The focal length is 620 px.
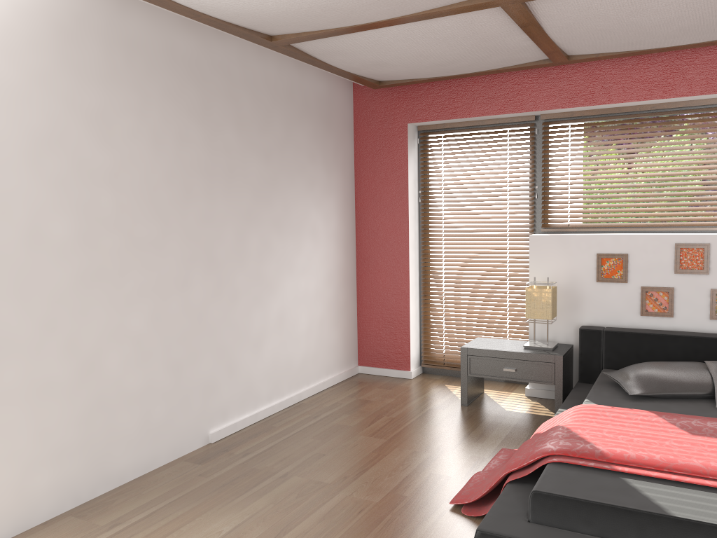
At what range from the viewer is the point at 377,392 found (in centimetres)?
479

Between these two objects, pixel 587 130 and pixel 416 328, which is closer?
pixel 587 130

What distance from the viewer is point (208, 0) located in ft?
9.30

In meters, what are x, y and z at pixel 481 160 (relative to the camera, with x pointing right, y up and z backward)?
(0.98, 0.87, -4.95)

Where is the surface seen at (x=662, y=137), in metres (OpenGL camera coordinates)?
(2.12, 0.92, -4.34)

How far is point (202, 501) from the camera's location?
2.98 meters

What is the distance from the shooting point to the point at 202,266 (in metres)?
3.68

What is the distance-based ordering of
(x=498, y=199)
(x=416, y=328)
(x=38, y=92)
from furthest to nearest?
(x=416, y=328) > (x=498, y=199) > (x=38, y=92)

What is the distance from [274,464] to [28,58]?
2329 millimetres

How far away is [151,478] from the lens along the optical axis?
326 cm

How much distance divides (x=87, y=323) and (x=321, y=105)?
2.59 m

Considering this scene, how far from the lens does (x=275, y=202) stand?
431cm

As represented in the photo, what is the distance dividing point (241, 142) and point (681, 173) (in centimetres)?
300

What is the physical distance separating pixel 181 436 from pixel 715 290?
136 inches

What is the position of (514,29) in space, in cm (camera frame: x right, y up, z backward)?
(86, 132, -343)

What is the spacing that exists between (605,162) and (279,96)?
2.39 m

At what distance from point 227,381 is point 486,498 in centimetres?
177

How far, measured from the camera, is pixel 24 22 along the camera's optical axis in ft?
8.78

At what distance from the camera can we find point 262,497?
3.02 meters

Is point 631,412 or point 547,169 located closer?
point 631,412

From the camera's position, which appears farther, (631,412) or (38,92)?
(631,412)

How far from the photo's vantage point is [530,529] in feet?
7.51

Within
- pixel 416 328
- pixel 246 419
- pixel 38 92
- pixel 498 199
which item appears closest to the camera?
pixel 38 92
